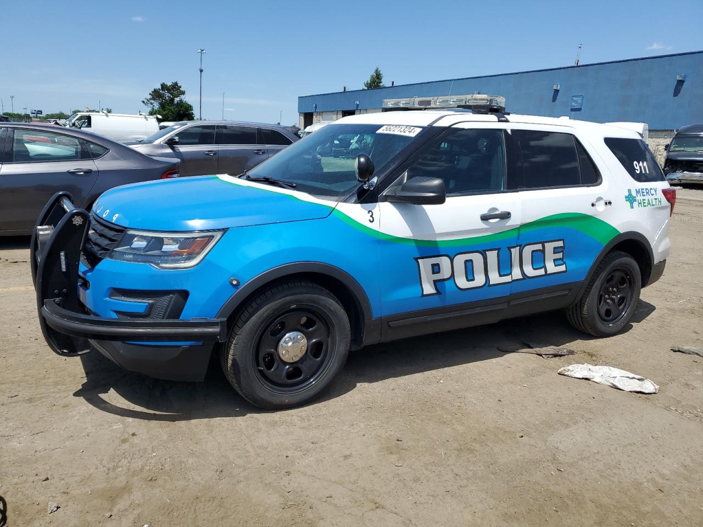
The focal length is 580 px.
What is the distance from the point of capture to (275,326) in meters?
3.46

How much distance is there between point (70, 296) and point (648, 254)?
4818mm

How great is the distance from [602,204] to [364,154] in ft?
7.46

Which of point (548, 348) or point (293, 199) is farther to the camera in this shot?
point (548, 348)

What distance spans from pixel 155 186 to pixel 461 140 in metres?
2.19

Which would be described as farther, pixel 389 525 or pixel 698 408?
pixel 698 408

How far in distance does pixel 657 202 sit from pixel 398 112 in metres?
2.63

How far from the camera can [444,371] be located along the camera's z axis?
4359 mm

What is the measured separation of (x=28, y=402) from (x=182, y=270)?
1365 mm

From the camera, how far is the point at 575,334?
5.41 meters

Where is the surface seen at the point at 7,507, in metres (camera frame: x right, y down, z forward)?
(-1.54, 1.09, 2.57)

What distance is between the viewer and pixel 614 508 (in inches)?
113

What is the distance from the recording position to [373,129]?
4332 millimetres

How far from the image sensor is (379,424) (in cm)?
352

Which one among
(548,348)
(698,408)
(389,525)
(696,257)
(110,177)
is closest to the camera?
(389,525)

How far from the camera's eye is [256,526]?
2.57 meters

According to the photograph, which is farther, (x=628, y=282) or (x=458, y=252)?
(x=628, y=282)

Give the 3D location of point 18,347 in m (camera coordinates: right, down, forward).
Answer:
(-2.48, 0.63, 4.30)

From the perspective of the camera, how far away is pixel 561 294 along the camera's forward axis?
4.73 meters

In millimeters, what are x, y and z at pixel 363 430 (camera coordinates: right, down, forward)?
(74, 994, 3436)

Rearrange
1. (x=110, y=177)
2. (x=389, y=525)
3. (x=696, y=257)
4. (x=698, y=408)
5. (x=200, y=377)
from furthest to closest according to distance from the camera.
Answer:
(x=696, y=257), (x=110, y=177), (x=698, y=408), (x=200, y=377), (x=389, y=525)

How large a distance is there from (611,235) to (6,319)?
516 cm

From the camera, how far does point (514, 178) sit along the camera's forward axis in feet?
14.3
